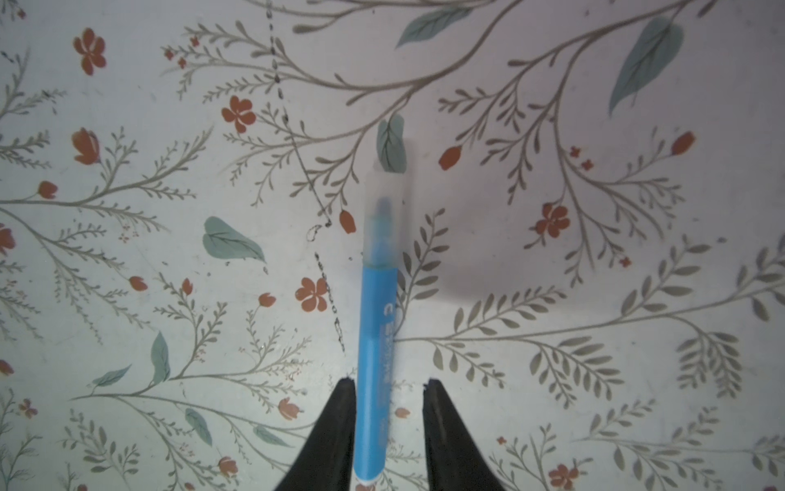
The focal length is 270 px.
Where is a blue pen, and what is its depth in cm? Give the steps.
Pixel: (382, 183)
Edges: (359, 327), (393, 329)
Apparent size = sqrt((393 - 359)^2 + (329 - 327)^2) = 34 px
Actual size: about 1.4 cm
Distance from the camera = focal length * actual size / apparent size = 270 * 1.4 / 34 = 11.1 cm
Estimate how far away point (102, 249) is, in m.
0.139
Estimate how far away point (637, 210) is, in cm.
10.7
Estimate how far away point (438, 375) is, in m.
0.128
